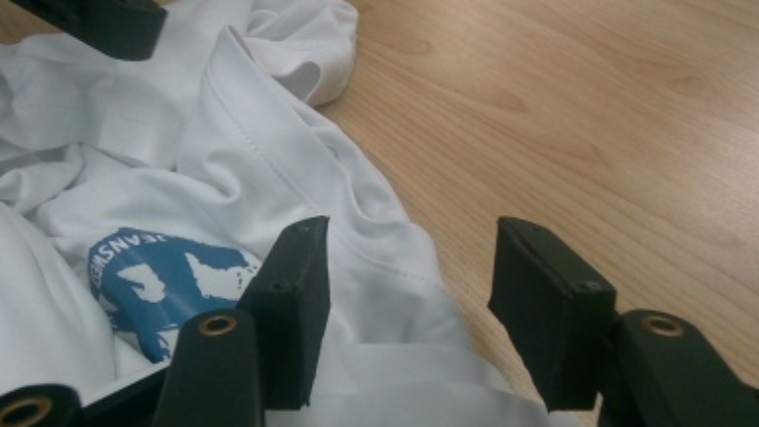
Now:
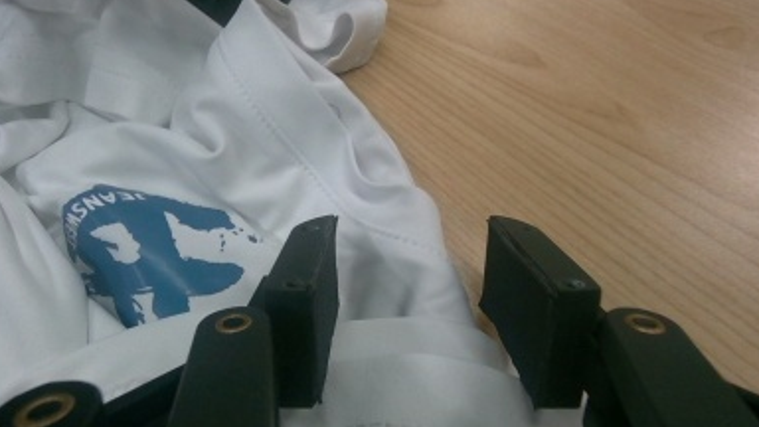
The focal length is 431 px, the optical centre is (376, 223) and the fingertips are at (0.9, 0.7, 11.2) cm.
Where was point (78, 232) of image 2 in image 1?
[104, 272]
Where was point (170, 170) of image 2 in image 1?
[187, 213]
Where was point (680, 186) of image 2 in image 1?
[651, 222]
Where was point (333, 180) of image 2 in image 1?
[335, 218]
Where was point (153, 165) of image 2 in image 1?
[171, 208]
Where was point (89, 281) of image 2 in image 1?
[112, 318]
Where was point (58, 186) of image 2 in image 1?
[82, 229]
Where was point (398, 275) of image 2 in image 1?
[399, 307]
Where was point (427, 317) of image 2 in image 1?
[428, 343]
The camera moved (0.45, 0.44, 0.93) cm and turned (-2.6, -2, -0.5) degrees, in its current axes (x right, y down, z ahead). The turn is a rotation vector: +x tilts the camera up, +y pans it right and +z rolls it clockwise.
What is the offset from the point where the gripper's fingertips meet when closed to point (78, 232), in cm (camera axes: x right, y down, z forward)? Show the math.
Match in image 1: (104, 272)
Lens distortion: small
Corrected for the turn = (104, 272) rotated by (2.6, 2, 0.5) degrees = (125, 249)
Shift in x = 125 - 78 = 47 px
Pixels from centre = 125 - 376 = -251 px
Depth = (focal length × move right - pixels from centre × move ahead) / shift = (431 × 0.45 - (-251) × 0.93) / 47 = (193.95 - (-233.43)) / 47 = 427.38 / 47 = 9.1 cm
Right of the camera = (x - centre x) × depth / focal length = (78 - 376) × 9.1 / 431 = -6.3 cm
Down from the camera = (y - centre y) × depth / focal length = (232 - 223) × 9.1 / 431 = 0.2 cm
From the fingertips = (right, down, depth) - fingertips = (-6.3, 0.2, 9.1) - (0.9, 0.7, 11.2) = (-7.2, -0.5, -2.1) cm
Would closing now pinch that exact spot? no
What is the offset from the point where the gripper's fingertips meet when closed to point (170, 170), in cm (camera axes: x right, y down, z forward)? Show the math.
Match in image 1: (187, 213)
Lens distortion: small
Corrected for the turn = (187, 213) rotated by (2.6, 2, 0.5) degrees = (204, 192)
Shift in x = 204 - 170 = 34 px
Pixels from centre = 204 - 376 = -172 px
Depth = (focal length × move right - pixels from centre × move ahead) / shift = (431 × 0.45 - (-172) × 0.93) / 34 = (193.95 - (-159.96)) / 34 = 353.91 / 34 = 10.4 cm
Right of the camera = (x - centre x) × depth / focal length = (170 - 376) × 10.4 / 431 = -5.0 cm
Down from the camera = (y - centre y) × depth / focal length = (170 - 223) × 10.4 / 431 = -1.3 cm
From the fingertips = (right, down, depth) - fingertips = (-5.0, -1.3, 10.4) - (0.9, 0.7, 11.2) = (-5.9, -2.0, -0.8) cm
Would closing now pinch that exact spot? no
